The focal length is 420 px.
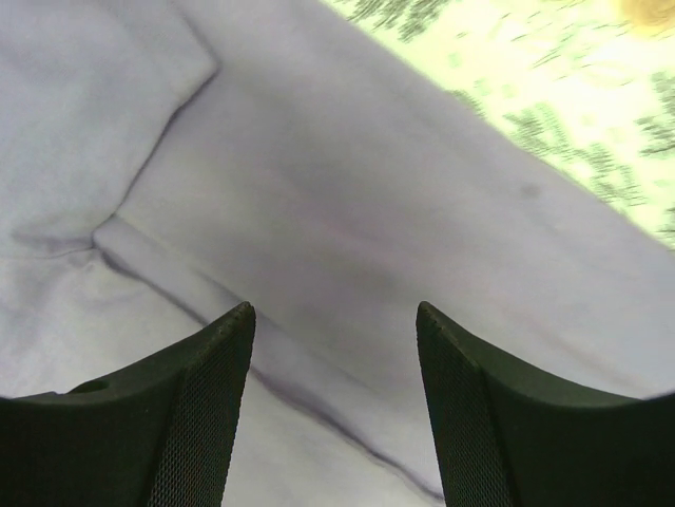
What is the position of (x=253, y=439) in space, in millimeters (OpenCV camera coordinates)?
(-41, 88, 199)

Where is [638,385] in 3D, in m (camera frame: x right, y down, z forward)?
(0.140, 0.059, 0.191)

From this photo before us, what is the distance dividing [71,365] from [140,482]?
0.156 metres

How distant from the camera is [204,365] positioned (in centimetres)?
9.4

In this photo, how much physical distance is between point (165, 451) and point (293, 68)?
142mm

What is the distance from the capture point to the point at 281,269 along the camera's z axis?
0.180m

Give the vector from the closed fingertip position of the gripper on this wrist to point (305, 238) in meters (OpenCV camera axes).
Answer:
(-0.013, -0.028, 0.028)

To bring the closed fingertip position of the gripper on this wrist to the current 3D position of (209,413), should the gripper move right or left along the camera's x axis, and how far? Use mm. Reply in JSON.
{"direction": "left", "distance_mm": 30}

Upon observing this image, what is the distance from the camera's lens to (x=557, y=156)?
16.9cm

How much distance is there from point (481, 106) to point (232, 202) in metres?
0.109

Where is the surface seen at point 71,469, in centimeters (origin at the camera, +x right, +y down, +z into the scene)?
(-3.5, 2.8, 5.4)

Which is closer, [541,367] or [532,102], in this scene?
[532,102]

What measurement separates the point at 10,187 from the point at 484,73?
0.201 metres

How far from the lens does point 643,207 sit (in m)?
0.173

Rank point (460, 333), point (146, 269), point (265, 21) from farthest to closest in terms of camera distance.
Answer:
point (146, 269)
point (265, 21)
point (460, 333)

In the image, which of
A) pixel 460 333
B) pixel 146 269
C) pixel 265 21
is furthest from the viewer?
pixel 146 269

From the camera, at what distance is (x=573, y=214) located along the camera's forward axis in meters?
0.174

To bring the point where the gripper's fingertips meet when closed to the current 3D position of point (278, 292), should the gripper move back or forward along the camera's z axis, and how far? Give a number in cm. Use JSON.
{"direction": "forward", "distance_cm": 3.3}

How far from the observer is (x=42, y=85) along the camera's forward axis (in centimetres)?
16.5

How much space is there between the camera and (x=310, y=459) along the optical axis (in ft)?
0.661

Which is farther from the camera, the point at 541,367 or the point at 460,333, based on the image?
the point at 541,367

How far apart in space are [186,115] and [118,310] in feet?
0.298

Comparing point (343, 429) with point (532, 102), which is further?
point (343, 429)

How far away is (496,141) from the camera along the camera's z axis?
0.168 metres

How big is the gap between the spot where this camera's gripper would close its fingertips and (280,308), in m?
0.043

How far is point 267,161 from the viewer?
171mm
